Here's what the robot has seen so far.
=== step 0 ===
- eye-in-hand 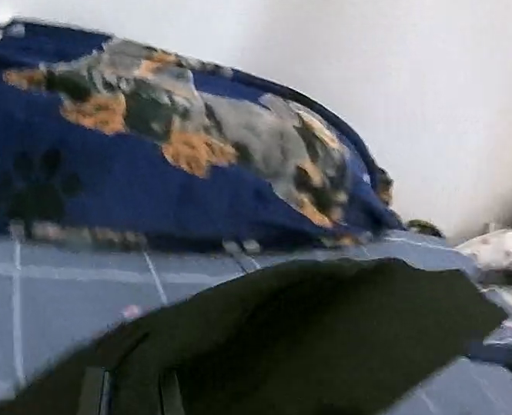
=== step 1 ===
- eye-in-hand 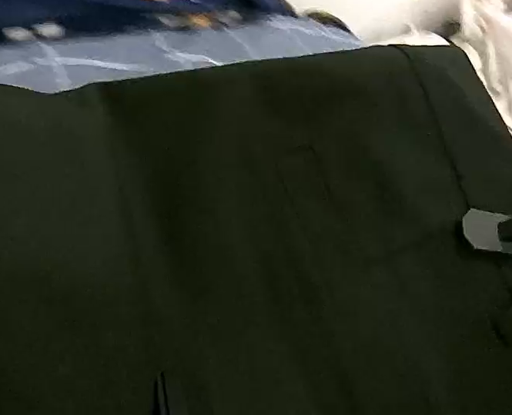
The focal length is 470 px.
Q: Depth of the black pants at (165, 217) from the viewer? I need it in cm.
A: 16.2cm
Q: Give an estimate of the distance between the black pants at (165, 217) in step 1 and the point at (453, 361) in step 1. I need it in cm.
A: 13.4cm
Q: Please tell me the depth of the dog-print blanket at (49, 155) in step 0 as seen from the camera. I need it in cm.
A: 38.3cm
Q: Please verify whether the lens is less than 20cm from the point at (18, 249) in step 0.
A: No
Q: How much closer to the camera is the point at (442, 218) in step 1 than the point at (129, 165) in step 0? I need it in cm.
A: 21.5cm
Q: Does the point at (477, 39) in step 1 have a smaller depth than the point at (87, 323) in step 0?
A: No
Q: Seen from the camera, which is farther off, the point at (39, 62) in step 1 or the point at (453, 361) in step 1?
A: The point at (39, 62) in step 1
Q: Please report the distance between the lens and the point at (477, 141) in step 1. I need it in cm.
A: 22.4cm
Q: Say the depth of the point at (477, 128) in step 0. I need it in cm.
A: 101.2cm
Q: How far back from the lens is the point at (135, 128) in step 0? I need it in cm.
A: 44.1cm
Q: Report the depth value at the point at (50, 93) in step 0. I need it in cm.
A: 40.8cm
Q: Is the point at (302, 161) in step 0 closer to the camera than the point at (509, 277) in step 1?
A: No
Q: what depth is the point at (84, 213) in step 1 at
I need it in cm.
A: 14.4cm
